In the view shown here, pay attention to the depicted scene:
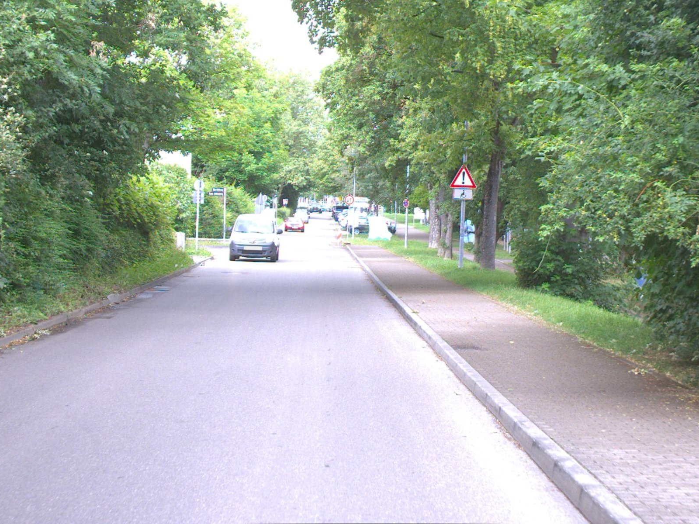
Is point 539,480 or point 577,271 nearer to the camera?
point 539,480

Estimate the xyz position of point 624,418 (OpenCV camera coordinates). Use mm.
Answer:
(2206, 1249, 12015)

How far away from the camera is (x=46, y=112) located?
19.9 meters

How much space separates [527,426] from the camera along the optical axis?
1136 centimetres

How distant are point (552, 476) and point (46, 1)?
39.7ft

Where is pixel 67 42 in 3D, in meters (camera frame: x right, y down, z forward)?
(-3.66, -2.83, 19.44)

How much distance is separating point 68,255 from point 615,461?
15.2m

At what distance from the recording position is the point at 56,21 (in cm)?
1944

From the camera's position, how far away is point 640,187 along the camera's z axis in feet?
38.8

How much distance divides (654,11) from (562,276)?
69.8ft

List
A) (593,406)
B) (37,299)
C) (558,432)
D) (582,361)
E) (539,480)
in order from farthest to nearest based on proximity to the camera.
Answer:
(37,299), (582,361), (593,406), (558,432), (539,480)

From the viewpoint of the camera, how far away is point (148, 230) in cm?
4067

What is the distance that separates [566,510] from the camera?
28.2 feet

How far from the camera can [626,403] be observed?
13.1 m

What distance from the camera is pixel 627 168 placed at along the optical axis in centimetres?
1222

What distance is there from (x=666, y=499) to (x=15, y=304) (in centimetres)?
1553

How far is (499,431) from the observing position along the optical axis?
11.9 m

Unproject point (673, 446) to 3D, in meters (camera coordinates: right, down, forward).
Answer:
(2.25, 1.28, 10.37)

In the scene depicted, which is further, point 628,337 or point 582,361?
point 628,337

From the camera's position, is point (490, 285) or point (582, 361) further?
point (490, 285)

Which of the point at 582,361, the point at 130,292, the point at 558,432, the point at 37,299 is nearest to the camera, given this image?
the point at 558,432

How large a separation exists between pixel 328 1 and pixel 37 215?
1317 centimetres

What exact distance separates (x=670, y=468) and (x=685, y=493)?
1011mm
